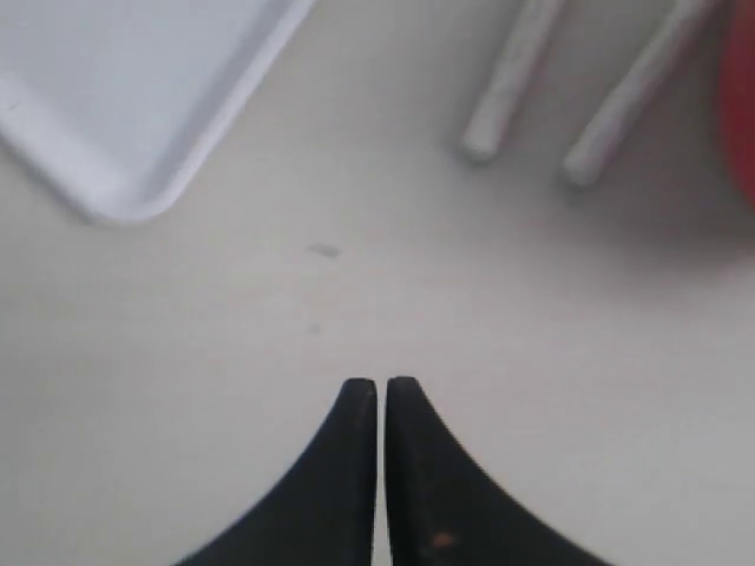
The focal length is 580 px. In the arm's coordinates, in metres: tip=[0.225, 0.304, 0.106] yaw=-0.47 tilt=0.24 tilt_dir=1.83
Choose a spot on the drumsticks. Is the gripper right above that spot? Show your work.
Drumsticks: at (513, 71)
Where the gripper would land: (423, 292)
Error right in the picture ≈ 0.031 m
Error up in the picture ≈ 0.087 m
Picture right, in the arm's axes = (cos(yaw), sin(yaw)) = (cos(-0.47), sin(-0.47)) = (0.892, -0.453)
Picture up, in the arm's axes = (-sin(yaw), cos(yaw)) = (0.453, 0.892)
Move = error right · picture right + error up · picture up = 0.031 · (0.892, -0.453) + 0.087 · (0.453, 0.892) = (0.067, 0.064) m
New position = tip + move = (0.225, 0.304) + (0.067, 0.064) = (0.292, 0.368) m
Distance to move = √(0.067² + 0.064²) = 0.093 m
Lined up (within 0.02 m)? 0.093 ≥ 0.02, so no
